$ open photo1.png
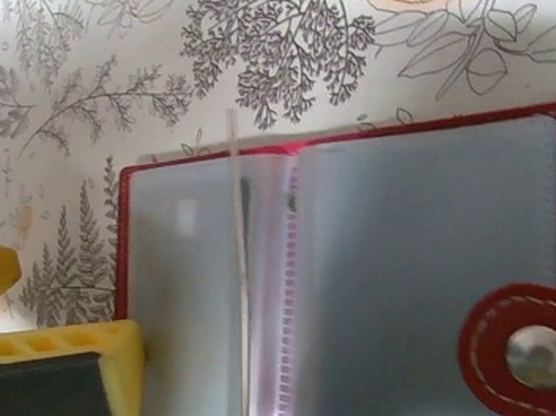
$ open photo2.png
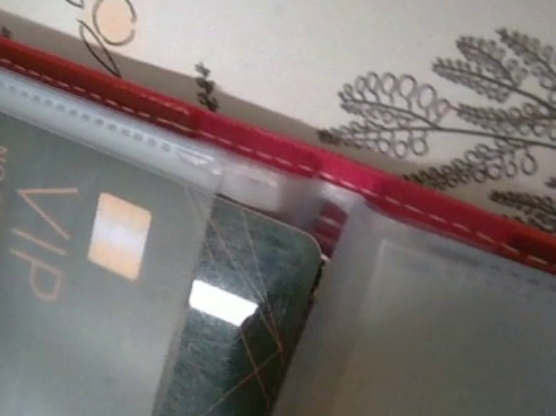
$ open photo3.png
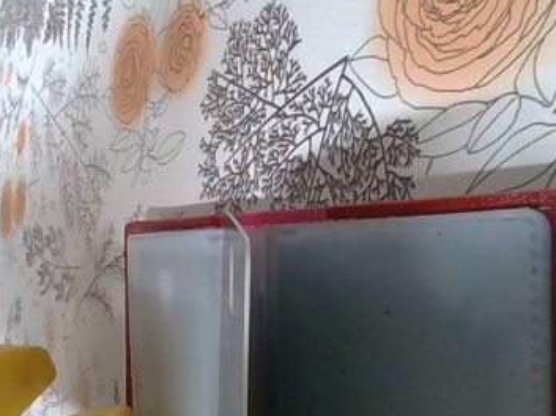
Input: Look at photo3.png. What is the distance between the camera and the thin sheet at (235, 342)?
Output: Depth: 12.6cm.
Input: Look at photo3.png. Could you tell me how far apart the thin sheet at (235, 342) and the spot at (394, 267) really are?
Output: The distance is about 4.6cm.
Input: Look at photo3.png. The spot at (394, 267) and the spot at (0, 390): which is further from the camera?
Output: The farther one is the spot at (0, 390).
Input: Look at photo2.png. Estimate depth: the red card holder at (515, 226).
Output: Roughly 7.5cm.
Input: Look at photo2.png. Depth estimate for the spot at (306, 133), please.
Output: It's 8.3cm away.
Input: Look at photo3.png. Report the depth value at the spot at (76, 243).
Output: Looks like 26.5cm.
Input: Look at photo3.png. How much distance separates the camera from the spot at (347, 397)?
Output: About 10.2cm.
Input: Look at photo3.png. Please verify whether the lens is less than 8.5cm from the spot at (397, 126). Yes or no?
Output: No.
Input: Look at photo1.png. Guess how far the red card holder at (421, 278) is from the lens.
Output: 13.4cm or so.
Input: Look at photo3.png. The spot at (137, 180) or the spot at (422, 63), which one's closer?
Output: the spot at (422, 63)
